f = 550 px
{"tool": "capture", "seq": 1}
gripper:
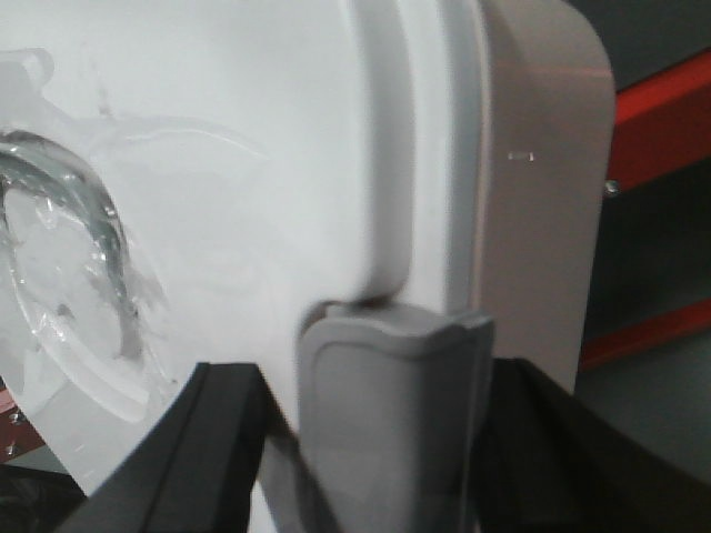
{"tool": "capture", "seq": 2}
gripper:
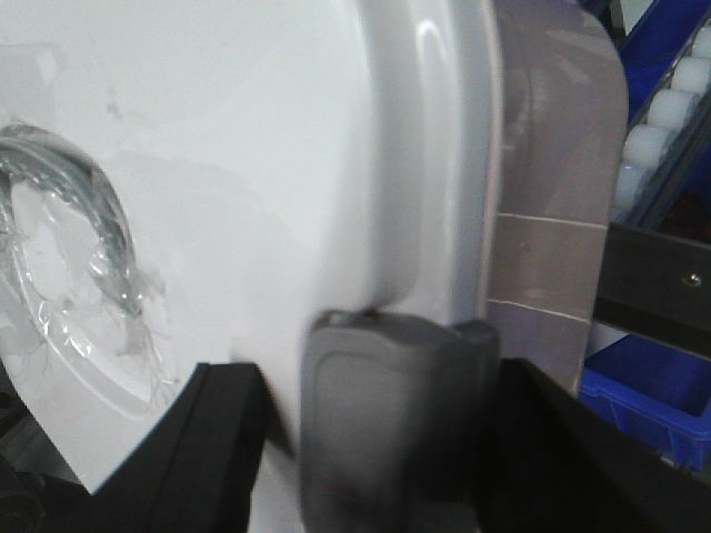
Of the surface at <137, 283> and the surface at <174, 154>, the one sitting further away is the surface at <137, 283>.
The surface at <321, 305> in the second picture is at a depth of 3.7 inches.
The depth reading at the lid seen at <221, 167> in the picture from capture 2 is 4.0 inches.
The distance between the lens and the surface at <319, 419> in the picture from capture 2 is 3.5 inches.
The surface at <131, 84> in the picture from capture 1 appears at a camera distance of 4.6 inches.
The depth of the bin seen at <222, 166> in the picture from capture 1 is 4.1 inches.
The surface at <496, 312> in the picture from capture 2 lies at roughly 3.9 inches from the camera.
